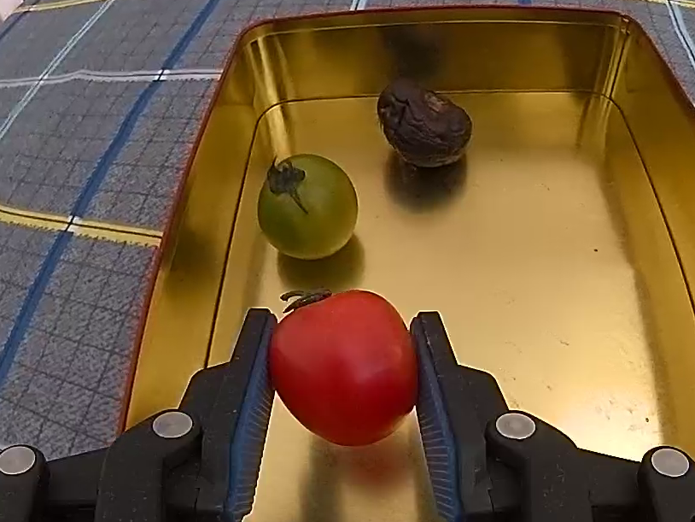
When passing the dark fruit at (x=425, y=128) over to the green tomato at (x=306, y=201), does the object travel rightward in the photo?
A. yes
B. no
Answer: B
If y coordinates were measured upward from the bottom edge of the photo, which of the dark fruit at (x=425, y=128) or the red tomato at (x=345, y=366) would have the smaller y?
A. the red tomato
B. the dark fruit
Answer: A
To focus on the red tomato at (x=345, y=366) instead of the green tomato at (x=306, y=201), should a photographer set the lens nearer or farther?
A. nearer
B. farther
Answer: A
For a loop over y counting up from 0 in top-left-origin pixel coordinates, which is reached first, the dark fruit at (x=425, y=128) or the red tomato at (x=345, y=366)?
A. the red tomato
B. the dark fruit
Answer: B
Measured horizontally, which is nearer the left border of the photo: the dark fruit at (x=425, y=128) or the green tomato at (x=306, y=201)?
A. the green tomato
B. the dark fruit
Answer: A
